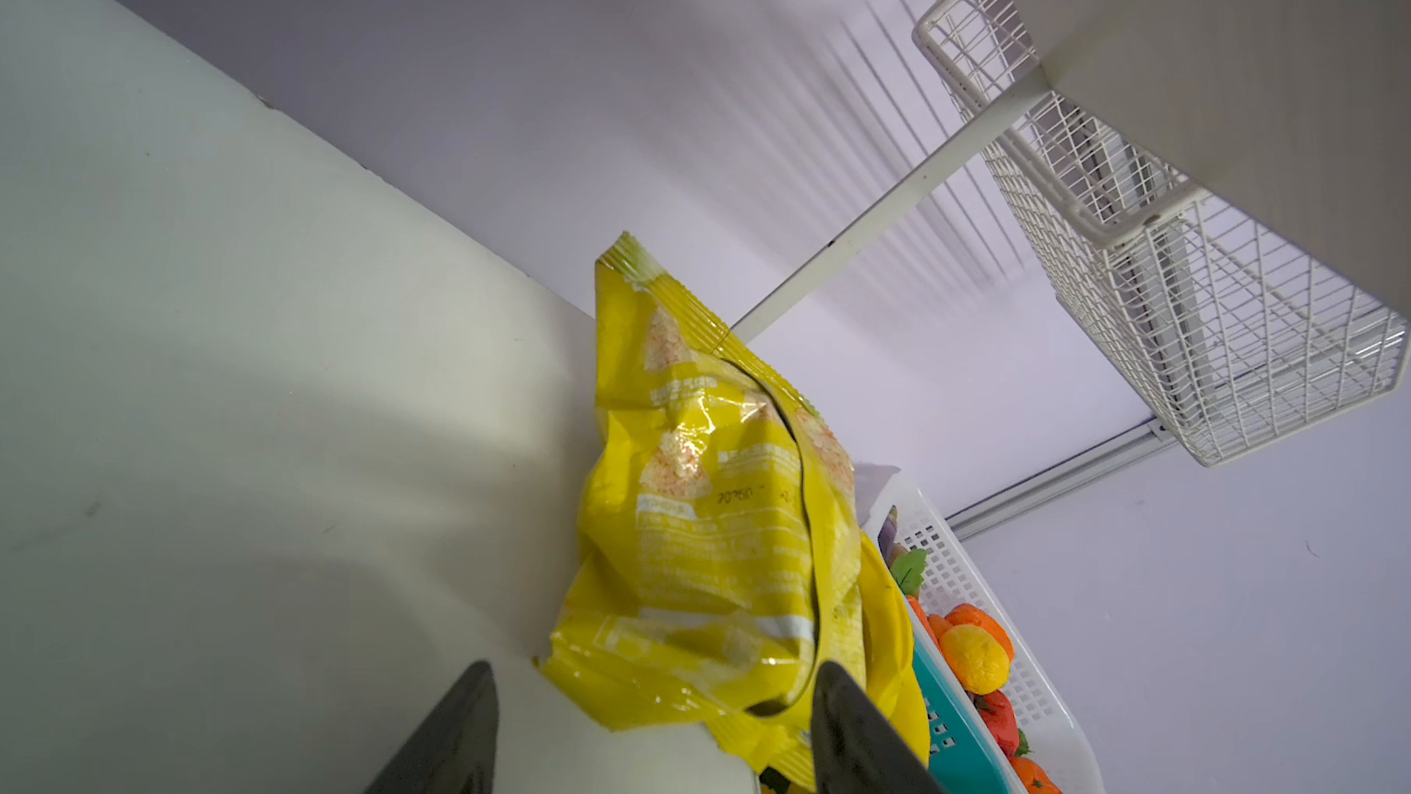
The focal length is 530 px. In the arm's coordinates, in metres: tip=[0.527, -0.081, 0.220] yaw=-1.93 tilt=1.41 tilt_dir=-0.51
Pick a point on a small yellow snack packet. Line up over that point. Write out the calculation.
Small yellow snack packet: pixel (718, 584)
Where the gripper would land: (543, 759)
Gap right in the image ≈ 0.014 m
Gap up in the image ≈ 0.026 m
Image right, in the arm's axes = (cos(yaw), sin(yaw)) = (cos(-1.93), sin(-1.93)) = (-0.352, -0.936)
Image up, in the arm's axes = (-sin(yaw), cos(yaw)) = (0.936, -0.352)
Move = gap right × image right + gap up × image up = 0.014 × (-0.352, -0.936) + 0.026 × (0.936, -0.352) = (0.019, -0.022) m
Goal = tip + move = (0.527, -0.081) + (0.019, -0.022) = (0.546, -0.103) m
Length of the move = √(0.019² + (-0.022)²) = 0.029 m
Lined up already (within 0.02 m)? 0.029 ≥ 0.02, so no
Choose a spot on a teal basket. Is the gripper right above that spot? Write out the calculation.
Teal basket: pixel (963, 760)
Where the gripper would land: (543, 759)
Gap right in the image ≈ 0.410 m
Gap up in the image ≈ 0.102 m
Image right, in the arm's axes = (cos(yaw), sin(yaw)) = (cos(-1.93), sin(-1.93)) = (-0.352, -0.936)
Image up, in the arm's axes = (-sin(yaw), cos(yaw)) = (0.936, -0.352)
Move = gap right × image right + gap up × image up = 0.410 × (-0.352, -0.936) + 0.102 × (0.936, -0.352) = (-0.049, -0.420) m
Goal = tip + move = (0.527, -0.081) + (-0.049, -0.420) = (0.478, -0.501) m
Length of the move = √((-0.049)² + (-0.420)²) = 0.423 m
Lined up (within 0.02 m)? 0.423 ≥ 0.02, so no
